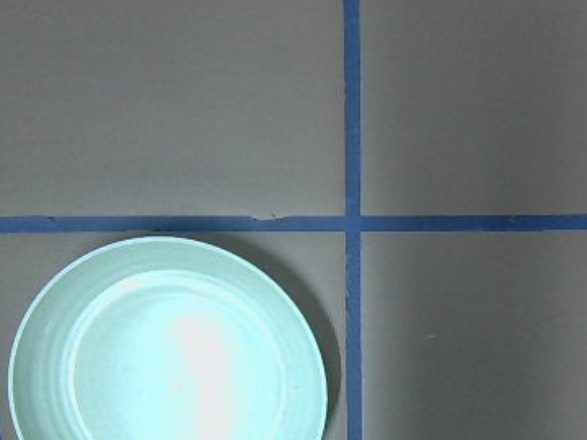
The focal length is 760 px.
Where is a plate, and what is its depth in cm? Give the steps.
Pixel: (167, 369)
Edges: (10, 405), (324, 367)
Apparent span = sqrt((324 - 10)**2 + (405 - 367)**2) = 316 px
Actual span ~ 19.9 cm
Distance = focal length * actual span / apparent span = 760 * 19.9 / 316 = 47.9 cm
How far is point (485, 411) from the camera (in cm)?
51.1
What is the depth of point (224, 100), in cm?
46.7
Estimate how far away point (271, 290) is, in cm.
47.4
